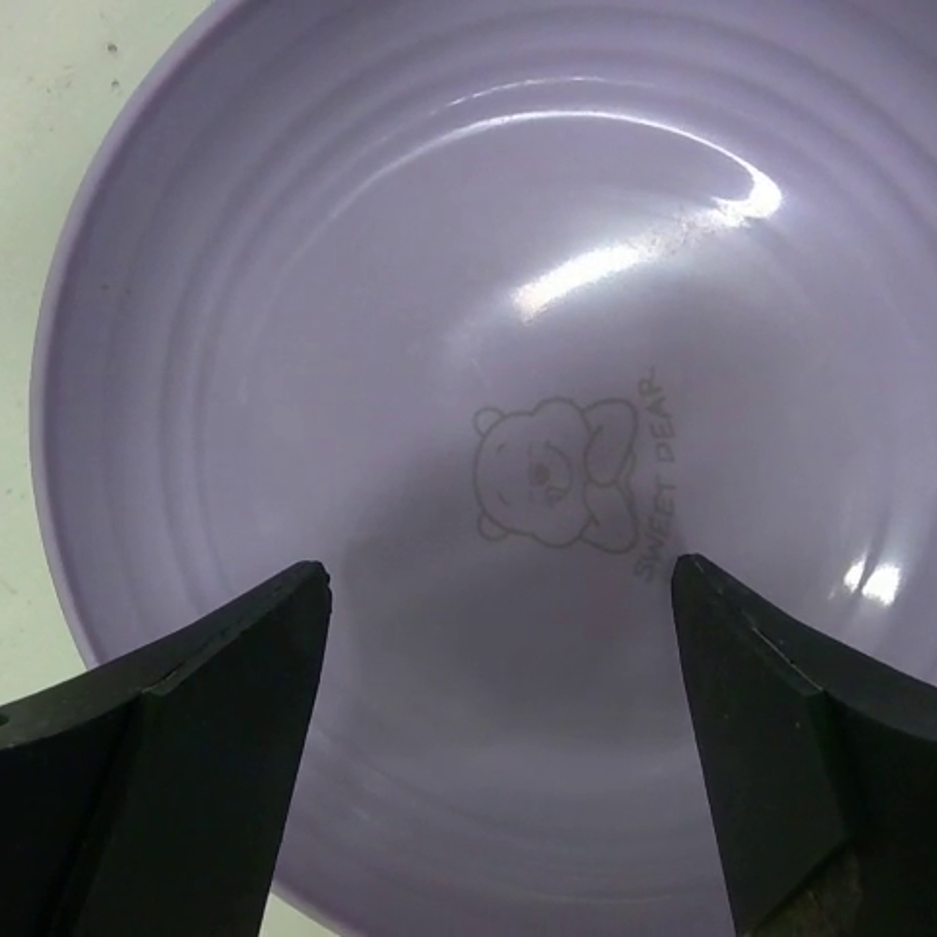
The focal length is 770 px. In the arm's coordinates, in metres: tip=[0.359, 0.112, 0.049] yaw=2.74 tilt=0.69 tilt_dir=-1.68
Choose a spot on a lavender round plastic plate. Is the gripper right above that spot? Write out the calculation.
Lavender round plastic plate: pixel (490, 307)
Going straight down, the gripper lands at: (517, 552)
Error right in the image: about -0.004 m
Error up in the image: about 0.050 m
Image right, in the arm's axes = (cos(yaw), sin(yaw)) = (cos(2.74), sin(2.74)) = (-0.920, 0.391)
Image up, in the arm's axes = (-sin(yaw), cos(yaw)) = (-0.391, -0.920)
Move = error right * image right + error up * image up = -0.004 * (-0.920, 0.391) + 0.050 * (-0.391, -0.920) = (-0.016, -0.048) m
New position = tip + move = (0.359, 0.112) + (-0.016, -0.048) = (0.343, 0.064) m
Length of the move = sqrt((-0.016)^2 + (-0.048)^2) = 0.051 m
Lined up (within 0.02 m)? 0.051 >= 0.02, so no
